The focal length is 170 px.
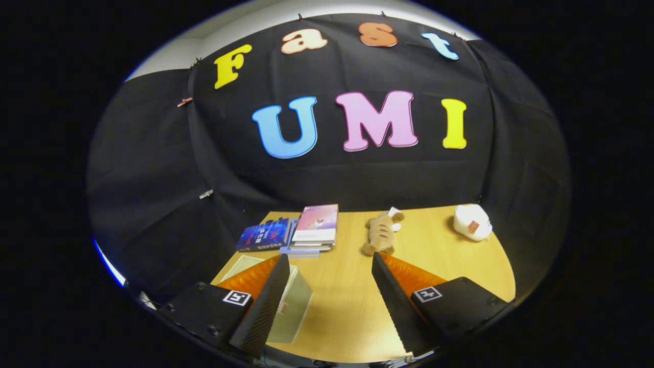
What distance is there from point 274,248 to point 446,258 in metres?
0.67

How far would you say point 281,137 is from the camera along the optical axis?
2.493 feet

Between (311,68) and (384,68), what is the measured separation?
1.090 feet

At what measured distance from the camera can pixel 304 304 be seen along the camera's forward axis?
0.37 metres

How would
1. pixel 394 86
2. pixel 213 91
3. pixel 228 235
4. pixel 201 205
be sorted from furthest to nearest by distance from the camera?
pixel 228 235, pixel 201 205, pixel 213 91, pixel 394 86

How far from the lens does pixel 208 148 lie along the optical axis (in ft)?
2.72

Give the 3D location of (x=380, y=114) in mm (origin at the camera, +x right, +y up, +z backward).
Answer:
(217, 385, -645)

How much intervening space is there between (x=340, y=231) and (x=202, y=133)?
107.2cm

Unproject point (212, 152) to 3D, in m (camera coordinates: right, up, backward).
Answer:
(-0.754, 0.277, -0.848)

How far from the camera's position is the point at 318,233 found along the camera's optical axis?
59.3 centimetres

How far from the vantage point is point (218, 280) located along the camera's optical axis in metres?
0.48

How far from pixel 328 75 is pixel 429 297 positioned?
835mm

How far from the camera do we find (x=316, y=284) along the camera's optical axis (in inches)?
18.53

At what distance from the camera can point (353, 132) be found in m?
0.71

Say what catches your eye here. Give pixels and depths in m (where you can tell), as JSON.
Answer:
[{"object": "wooden table", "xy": [337, 301], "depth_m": 0.395}, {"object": "clear plastic storage box", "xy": [292, 301]}, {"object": "blue book", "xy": [263, 235], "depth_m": 0.696}, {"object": "brown plush toy", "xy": [380, 234], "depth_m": 0.570}, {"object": "white plush toy", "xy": [472, 222], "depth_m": 0.435}]

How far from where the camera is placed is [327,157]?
2.585 ft

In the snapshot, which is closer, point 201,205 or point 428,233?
point 428,233

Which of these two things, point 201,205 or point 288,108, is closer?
point 288,108
